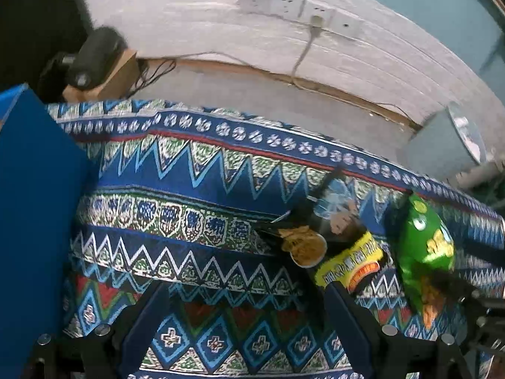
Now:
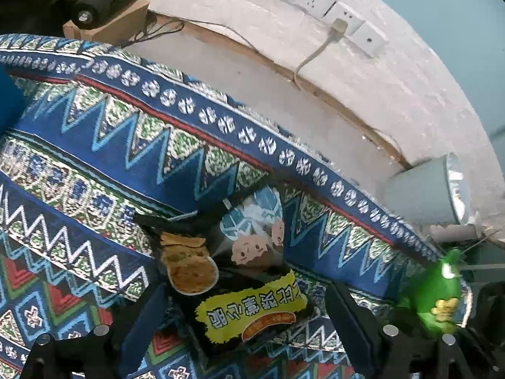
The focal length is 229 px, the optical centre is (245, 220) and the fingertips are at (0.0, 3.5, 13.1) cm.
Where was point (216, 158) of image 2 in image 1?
[290, 170]
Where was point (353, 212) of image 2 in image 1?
[390, 181]
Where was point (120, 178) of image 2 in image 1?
[224, 202]
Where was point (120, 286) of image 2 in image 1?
[246, 285]
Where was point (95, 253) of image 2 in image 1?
[221, 264]
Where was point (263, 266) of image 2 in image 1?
[351, 231]
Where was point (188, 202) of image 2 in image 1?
[281, 206]
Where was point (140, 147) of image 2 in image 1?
[232, 176]
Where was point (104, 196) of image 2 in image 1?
[217, 219]
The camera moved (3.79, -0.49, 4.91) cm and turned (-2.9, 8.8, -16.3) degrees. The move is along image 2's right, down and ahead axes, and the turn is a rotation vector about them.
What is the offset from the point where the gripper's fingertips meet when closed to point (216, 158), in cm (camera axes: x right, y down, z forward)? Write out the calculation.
Same point in image 1: (290, 170)
Lens distortion: small
Corrected for the turn = (290, 170) rotated by (2.9, -8.8, 16.3) degrees = (269, 169)
Shift in x = 269 − 216 = 53 px
Pixels from centre = 269 − 245 = 24 px
Depth = (focal length × move right − pixels from centre × move ahead) / shift = (229 × 3.79 − 24 × 4.91) / 53 = (867.91 − 117.84) / 53 = 750.07 / 53 = 14.2 cm
Right of the camera ≈ -1.9 cm
Down from the camera ≈ -4.0 cm
From the fingertips = (right, down, depth) − fingertips = (-1.9, -4.0, 14.2) − (0.0, 3.5, 13.1) = (-1.9, -7.5, 1.1) cm
Between the fingers? no
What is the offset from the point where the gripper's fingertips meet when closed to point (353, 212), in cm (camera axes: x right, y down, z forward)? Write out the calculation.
Same point in image 1: (390, 181)
Lens distortion: too large to triangulate
Depth ≈ 15.9 cm
Right of the camera ≈ 8.1 cm
Down from the camera ≈ -0.6 cm
From the fingertips = (right, down, depth) − fingertips = (8.1, -0.6, 15.9) − (0.0, 3.5, 13.1) = (8.1, -4.1, 2.8) cm
Between the fingers? no
